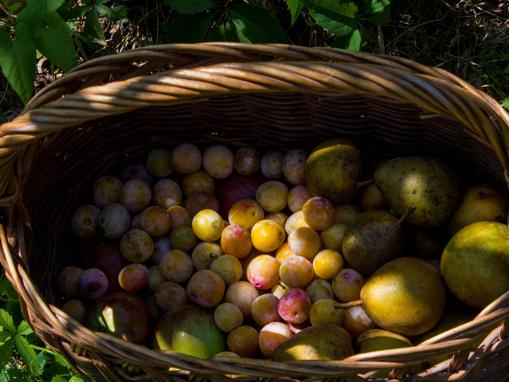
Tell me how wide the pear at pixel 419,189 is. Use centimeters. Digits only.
6.1
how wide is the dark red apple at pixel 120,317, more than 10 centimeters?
no
